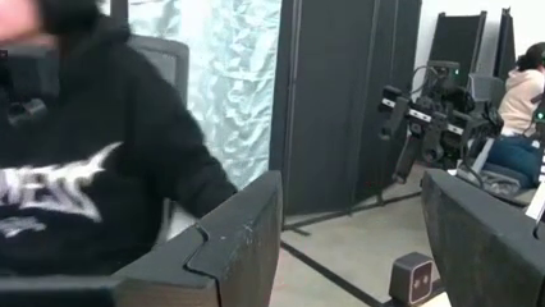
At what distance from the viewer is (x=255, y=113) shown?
2060 mm

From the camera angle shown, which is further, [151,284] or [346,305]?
[346,305]

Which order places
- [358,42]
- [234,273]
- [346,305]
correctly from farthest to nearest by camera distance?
[358,42] > [346,305] > [234,273]

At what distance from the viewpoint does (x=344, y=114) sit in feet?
7.69

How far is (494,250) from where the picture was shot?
6.9cm

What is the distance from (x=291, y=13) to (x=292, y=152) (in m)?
0.71

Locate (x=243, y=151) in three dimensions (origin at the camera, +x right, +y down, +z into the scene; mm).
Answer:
(-135, -13, 2076)

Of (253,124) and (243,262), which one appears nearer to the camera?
(243,262)

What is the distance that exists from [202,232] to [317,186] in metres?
2.31

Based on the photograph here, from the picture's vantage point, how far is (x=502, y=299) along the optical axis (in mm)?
68

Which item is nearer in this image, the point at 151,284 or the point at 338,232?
the point at 151,284

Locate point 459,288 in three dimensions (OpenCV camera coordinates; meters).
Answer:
(0.038, 0.027, 0.082)

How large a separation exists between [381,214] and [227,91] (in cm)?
130.3

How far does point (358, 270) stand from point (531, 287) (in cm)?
198.1

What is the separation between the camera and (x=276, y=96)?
2.09 meters

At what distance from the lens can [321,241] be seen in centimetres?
218.4

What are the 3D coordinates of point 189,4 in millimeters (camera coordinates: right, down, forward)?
(-347, -634, 1783)

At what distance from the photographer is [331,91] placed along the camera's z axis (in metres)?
2.26

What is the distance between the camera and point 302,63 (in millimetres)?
2122

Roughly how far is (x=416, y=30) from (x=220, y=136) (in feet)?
5.00

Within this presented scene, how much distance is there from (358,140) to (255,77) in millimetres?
799

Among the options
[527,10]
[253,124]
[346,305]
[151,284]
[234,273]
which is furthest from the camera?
[527,10]

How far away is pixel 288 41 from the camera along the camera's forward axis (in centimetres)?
206.6
